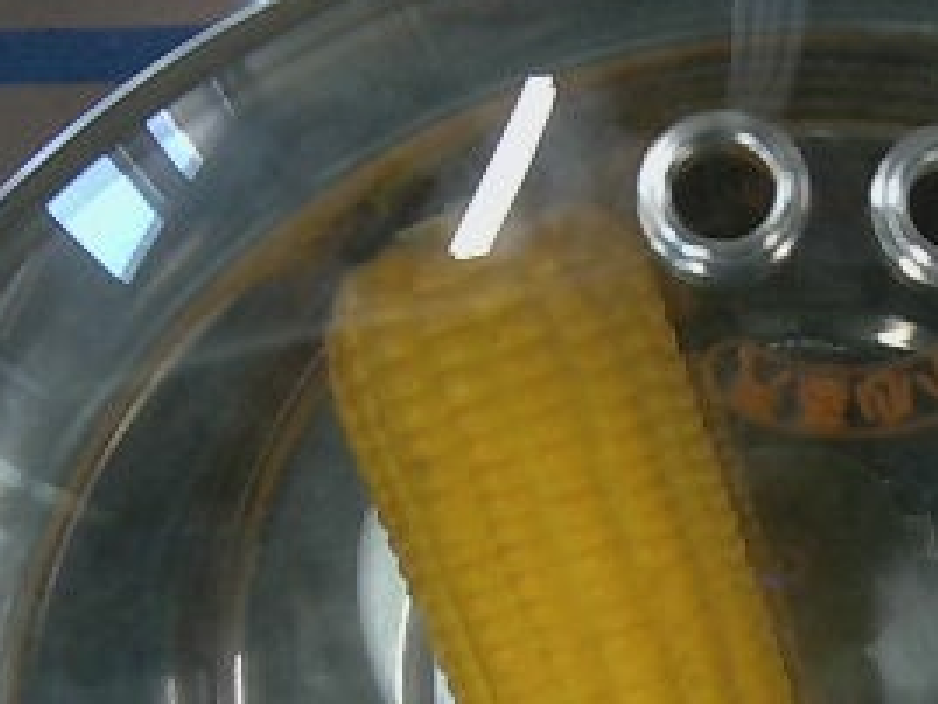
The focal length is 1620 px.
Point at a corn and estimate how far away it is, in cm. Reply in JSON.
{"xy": [519, 401], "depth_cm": 21.6}
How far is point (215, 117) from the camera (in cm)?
17.0
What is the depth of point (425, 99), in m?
0.182
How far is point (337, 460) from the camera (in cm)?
22.2
